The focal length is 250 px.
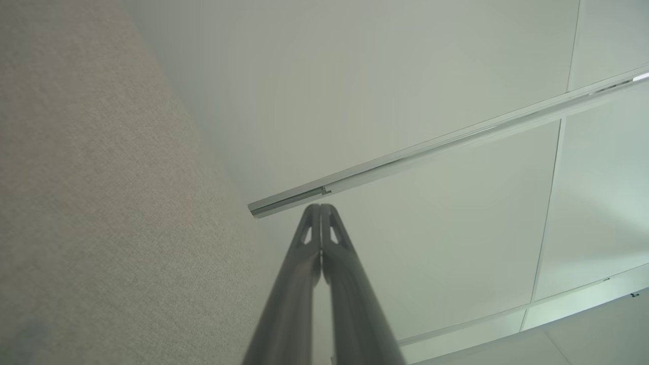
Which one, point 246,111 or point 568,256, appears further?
point 568,256

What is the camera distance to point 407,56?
0.61 m

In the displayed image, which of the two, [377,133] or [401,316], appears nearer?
[377,133]

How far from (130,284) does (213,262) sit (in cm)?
10.5

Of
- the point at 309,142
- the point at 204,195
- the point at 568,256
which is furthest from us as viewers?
the point at 568,256

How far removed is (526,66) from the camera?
2.116ft

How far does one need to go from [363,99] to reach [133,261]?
611mm

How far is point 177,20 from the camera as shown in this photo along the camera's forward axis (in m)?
0.51

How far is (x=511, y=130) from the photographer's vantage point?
0.71m

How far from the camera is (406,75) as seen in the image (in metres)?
0.63

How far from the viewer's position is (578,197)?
33.12 inches

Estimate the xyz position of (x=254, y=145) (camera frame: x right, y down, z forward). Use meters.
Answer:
(-0.191, -0.132, 0.679)

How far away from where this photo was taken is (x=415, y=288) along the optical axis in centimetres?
104.4

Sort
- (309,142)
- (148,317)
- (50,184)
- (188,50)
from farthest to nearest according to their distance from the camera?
(309,142), (188,50), (148,317), (50,184)

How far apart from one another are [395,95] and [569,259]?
3.503ft

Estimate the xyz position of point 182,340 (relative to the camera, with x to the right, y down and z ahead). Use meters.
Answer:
(-0.120, 0.125, 0.205)

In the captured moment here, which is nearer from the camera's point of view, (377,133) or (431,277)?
(377,133)

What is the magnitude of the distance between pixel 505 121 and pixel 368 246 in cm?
58.1

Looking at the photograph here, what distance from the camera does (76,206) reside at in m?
0.16

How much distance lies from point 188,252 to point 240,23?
20.53 inches

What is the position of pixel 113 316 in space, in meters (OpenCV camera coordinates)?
(-0.140, 0.082, 0.158)

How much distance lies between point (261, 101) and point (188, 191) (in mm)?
414

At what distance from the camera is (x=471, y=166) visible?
0.77 metres
